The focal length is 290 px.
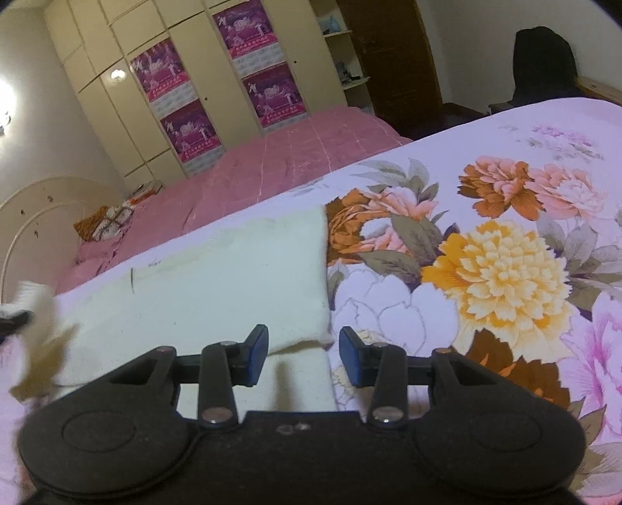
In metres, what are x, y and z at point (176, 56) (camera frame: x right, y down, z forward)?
(-0.953, -1.528, 1.558)

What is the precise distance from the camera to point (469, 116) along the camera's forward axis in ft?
7.328

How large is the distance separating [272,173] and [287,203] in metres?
0.850

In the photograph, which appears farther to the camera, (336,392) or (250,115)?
(250,115)

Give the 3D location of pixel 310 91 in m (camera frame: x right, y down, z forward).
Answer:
(0.028, -1.327, 1.937)

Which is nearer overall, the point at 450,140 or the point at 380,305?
the point at 380,305

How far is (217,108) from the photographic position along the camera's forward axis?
1901 millimetres

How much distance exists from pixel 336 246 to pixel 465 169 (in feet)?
0.531

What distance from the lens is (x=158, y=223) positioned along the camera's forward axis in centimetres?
132.0

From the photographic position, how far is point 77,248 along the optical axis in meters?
1.380

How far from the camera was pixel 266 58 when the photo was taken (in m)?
1.711

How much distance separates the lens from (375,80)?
227.1 centimetres

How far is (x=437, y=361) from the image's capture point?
81 millimetres

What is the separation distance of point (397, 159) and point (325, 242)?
0.517 ft

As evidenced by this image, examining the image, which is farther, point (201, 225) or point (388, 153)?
point (201, 225)

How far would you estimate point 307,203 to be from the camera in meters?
0.316

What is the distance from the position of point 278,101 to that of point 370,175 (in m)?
2.022

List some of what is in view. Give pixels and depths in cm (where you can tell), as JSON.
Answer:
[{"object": "pink cover", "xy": [272, 163], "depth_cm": 121.5}, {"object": "cream knitted garment", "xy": [218, 288]}, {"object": "dark door", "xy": [389, 58], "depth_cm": 213.8}, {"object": "dark chair", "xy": [544, 66]}, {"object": "white curved headboard", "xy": [23, 222]}, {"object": "floral bedspread", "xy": [505, 272], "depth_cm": 16.1}]
